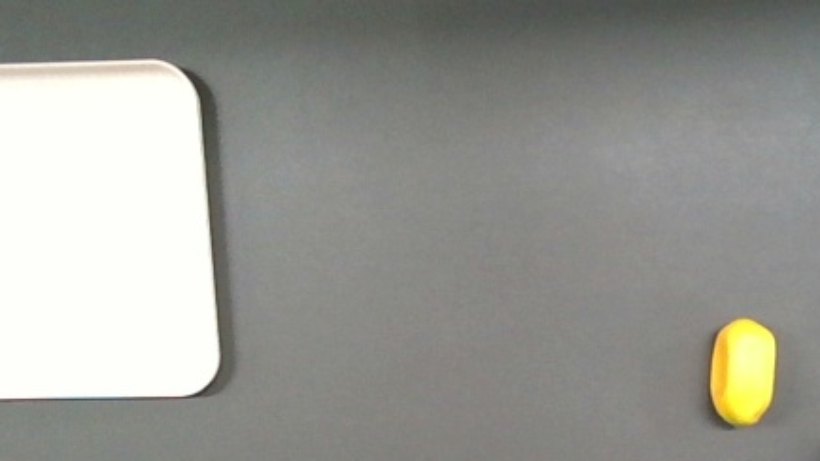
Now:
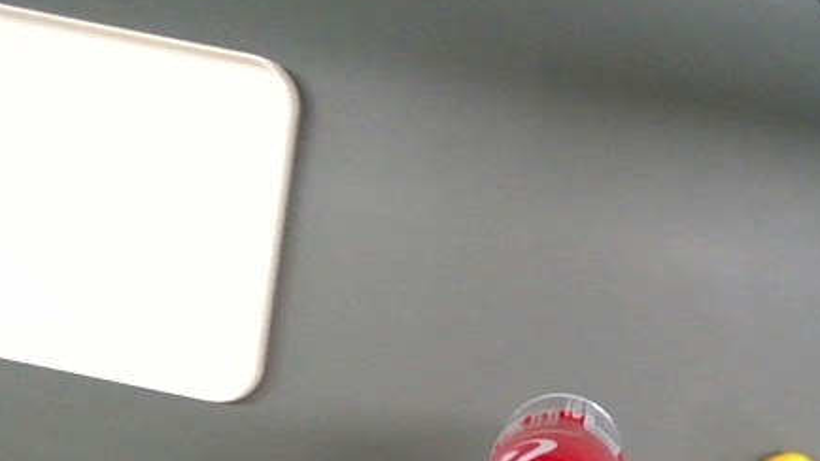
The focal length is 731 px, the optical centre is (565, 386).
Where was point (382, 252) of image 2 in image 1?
[310, 218]
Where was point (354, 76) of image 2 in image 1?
[247, 60]
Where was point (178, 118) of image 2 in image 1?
[94, 137]
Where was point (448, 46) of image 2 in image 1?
[327, 11]
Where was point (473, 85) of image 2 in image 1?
[358, 43]
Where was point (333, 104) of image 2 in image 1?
[234, 91]
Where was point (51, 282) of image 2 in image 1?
[12, 318]
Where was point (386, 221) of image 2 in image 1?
[307, 189]
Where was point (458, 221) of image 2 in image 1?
[373, 173]
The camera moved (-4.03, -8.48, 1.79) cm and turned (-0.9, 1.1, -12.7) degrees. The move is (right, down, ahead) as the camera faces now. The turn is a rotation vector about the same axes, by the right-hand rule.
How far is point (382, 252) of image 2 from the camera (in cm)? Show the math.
In image 1: (310, 218)
Lens distortion: small
With the camera's turn undone = (310, 218) rotated by (0.9, -1.1, 12.7) degrees = (338, 151)
Disparity in y = 151 - 252 = -101 px
Pixels from centre = 151 - 386 = -235 px
Depth = (focal length * move down - pixels from centre * move ahead) / disparity = (731 * (-8.48) - (-235) * 1.79) / (-101) = (-6198.88 - (-420.65)) / (-101) = -5778.23 / (-101) = 57.2 cm
